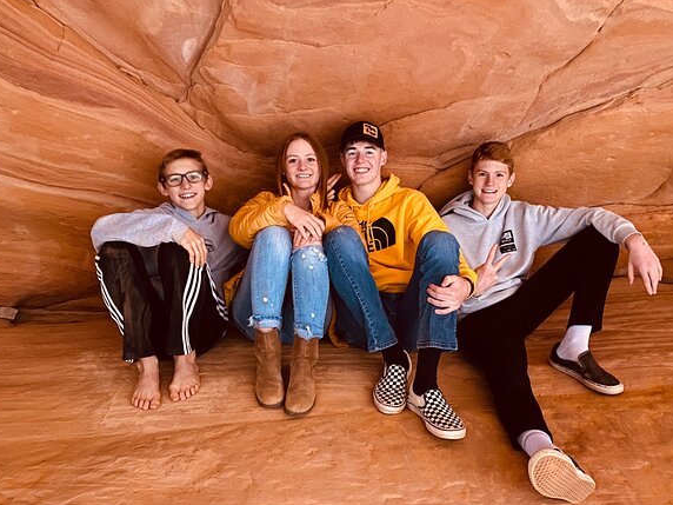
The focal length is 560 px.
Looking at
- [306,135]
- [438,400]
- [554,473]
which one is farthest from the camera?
[306,135]

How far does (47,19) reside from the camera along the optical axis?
2.47m

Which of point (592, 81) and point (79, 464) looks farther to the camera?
point (592, 81)

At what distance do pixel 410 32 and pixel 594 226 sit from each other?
1.15 meters

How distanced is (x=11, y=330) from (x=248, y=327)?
4.36 feet

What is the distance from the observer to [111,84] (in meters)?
2.60

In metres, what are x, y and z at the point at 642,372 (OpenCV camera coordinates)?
(1.35, 0.53, 2.45)

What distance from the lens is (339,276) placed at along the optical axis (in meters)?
2.26

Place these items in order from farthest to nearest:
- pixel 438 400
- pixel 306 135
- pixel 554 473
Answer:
pixel 306 135
pixel 438 400
pixel 554 473

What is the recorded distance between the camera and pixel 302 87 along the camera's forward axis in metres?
2.58

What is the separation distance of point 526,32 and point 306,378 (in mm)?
1734

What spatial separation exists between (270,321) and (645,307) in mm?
2124

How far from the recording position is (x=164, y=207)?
2.61 metres

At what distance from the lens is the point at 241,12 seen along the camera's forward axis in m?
2.31

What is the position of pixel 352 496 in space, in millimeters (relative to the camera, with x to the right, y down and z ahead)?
(53, 799, 1853)

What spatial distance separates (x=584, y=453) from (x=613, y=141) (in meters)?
1.56

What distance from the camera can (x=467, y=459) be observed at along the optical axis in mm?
1990

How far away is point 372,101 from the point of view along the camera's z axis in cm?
264

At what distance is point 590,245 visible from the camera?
2412 mm

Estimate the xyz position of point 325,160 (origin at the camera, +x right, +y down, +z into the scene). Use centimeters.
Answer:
(-5, -43, 264)

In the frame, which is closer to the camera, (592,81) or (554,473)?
(554,473)

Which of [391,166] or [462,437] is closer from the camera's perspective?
[462,437]

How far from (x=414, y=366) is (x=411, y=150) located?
3.59 ft
